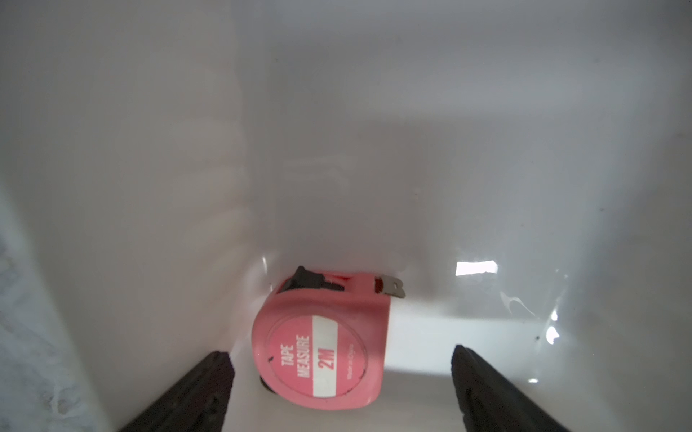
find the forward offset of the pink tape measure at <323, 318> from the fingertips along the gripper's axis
0.007 m
